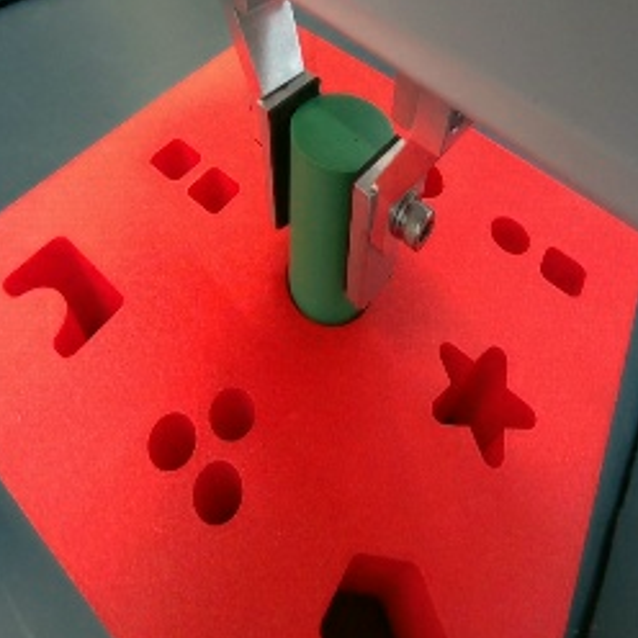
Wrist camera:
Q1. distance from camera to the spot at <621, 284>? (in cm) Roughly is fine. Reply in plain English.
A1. Close to 18 cm.

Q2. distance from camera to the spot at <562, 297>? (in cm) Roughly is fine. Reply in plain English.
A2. Close to 17 cm.

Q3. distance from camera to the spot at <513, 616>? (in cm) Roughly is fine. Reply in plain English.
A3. Close to 12 cm.

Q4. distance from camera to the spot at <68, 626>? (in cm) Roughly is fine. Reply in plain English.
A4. Close to 14 cm.

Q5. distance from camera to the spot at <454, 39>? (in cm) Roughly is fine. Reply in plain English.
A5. Close to 6 cm.

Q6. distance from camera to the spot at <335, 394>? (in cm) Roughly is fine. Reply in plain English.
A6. Close to 14 cm.

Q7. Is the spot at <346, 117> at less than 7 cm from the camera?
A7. no

